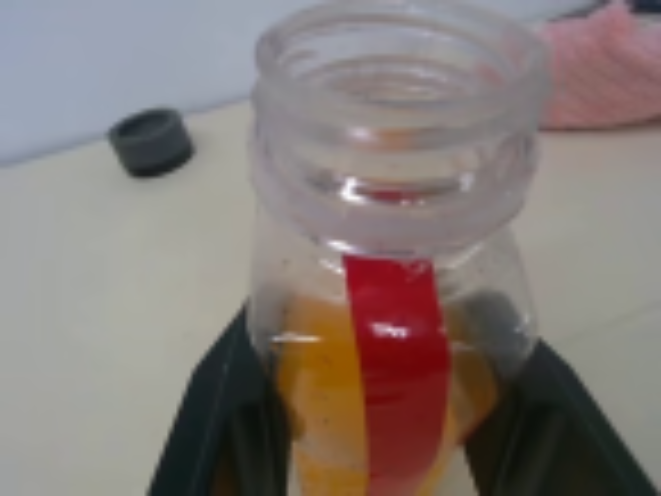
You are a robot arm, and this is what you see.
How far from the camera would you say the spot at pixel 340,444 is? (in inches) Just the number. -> 2.6
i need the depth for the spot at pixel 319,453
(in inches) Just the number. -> 2.8
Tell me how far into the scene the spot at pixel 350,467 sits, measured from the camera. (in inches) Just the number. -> 2.7
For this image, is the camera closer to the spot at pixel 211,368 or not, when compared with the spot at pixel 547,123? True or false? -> true
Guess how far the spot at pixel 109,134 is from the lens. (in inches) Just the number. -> 14.2
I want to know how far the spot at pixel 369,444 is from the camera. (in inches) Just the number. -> 2.6
